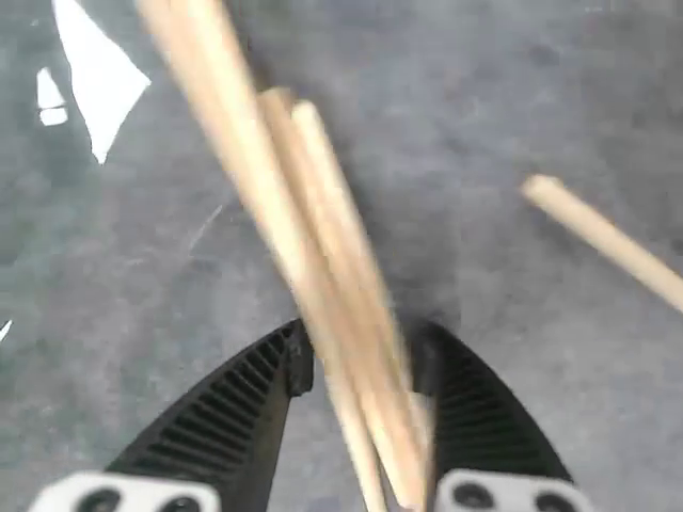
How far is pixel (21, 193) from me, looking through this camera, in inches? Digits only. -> 3.9
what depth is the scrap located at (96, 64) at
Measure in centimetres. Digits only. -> 8.8
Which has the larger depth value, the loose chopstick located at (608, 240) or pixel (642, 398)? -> pixel (642, 398)
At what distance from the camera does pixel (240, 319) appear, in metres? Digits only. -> 0.114
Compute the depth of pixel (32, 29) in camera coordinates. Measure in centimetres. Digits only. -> 8.4
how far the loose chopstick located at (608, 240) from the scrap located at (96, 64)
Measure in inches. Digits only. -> 4.2
